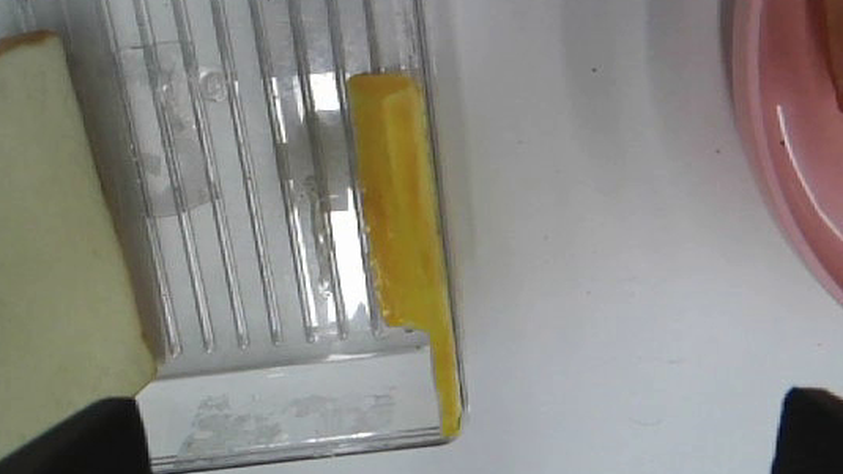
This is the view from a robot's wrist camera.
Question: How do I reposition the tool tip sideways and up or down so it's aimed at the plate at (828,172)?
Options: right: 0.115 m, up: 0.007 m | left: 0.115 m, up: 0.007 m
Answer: right: 0.115 m, up: 0.007 m

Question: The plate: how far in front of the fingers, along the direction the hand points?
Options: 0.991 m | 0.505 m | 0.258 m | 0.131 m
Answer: 0.131 m

